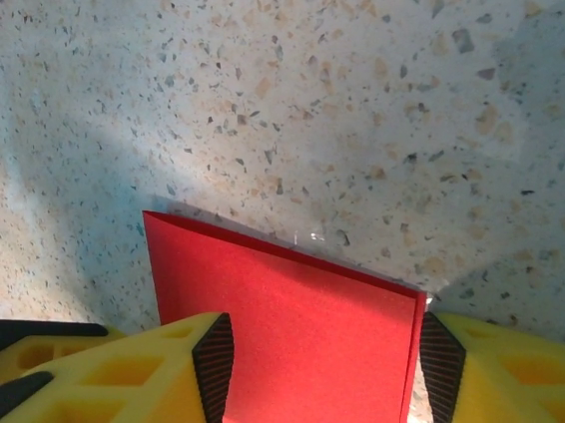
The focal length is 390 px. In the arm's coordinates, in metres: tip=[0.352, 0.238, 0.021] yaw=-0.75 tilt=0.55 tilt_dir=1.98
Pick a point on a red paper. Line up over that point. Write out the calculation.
Red paper: pixel (326, 332)
Spot straight below the gripper: (343, 314)
Gap right in the picture ≈ -0.005 m
Gap up in the picture ≈ -0.008 m
Picture right, in the arm's axes = (cos(yaw), sin(yaw)) = (cos(-0.75), sin(-0.75)) = (0.732, -0.682)
Picture up, in the arm's axes = (-sin(yaw), cos(yaw)) = (0.682, 0.732)
Move = gap right · picture right + gap up · picture up = -0.005 · (0.732, -0.682) + (-0.008) · (0.682, 0.732) = (-0.009, -0.002) m
New position = tip + move = (0.352, 0.238) + (-0.009, -0.002) = (0.343, 0.236) m
Distance to move = √((-0.009)² + (-0.002)²) = 0.009 m
Lined up already (within 0.02 m)? 0.009 < 0.02, so yes
